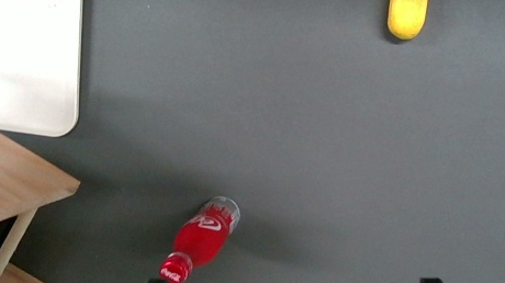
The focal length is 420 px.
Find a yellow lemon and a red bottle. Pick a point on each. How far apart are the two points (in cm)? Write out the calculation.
Yellow lemon: at (408, 2), depth ≈ 51.0 cm
Red bottle: at (202, 238), depth ≈ 47.8 cm
Gap across the image ≈ 36.7 cm
Depth gap = 51.0 - 47.8 = 3.2 cm
Straight-line distance = √(gap across the image² + depth gap²) = √(36.7² + 3.2²) = 36.8 cm
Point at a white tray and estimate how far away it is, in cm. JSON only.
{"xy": [15, 25], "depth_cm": 56.9}
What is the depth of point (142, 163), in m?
0.60
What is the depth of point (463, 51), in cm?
56.6
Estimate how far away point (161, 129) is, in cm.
59.0
